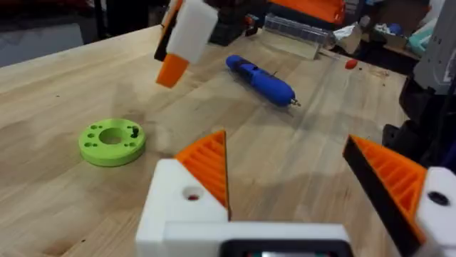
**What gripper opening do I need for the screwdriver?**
around 4.5 centimetres

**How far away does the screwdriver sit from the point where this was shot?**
around 56.6 centimetres

